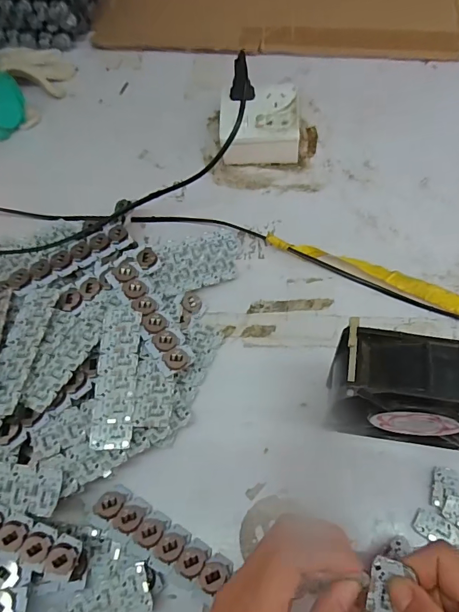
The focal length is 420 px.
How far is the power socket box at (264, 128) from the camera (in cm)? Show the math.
Endpoints: (259, 86), (259, 164)
True size ≈ 9.0 cm
Size in pixels = 164 − 86 = 78 px
Distance from the camera = focal length × true size ÷ size in pixels = 420 × 9.0 ÷ 78 = 48.5 cm
